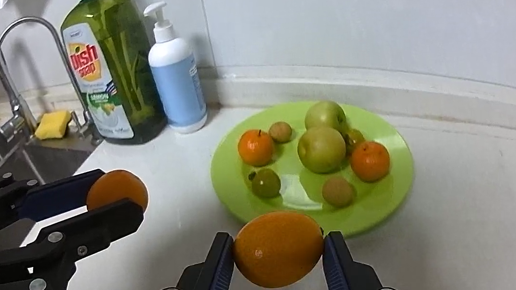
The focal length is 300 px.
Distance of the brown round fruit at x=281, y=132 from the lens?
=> approximately 13.8 in
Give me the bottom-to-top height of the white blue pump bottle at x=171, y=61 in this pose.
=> approximately 5.8 in
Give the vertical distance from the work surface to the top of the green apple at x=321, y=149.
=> approximately 2.0 in
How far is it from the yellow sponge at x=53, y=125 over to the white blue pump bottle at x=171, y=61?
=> approximately 14.5 in
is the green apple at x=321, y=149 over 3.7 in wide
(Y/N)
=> N
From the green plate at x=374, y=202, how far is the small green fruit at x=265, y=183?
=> approximately 4.2 in
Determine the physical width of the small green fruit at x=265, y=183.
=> approximately 1.1 in
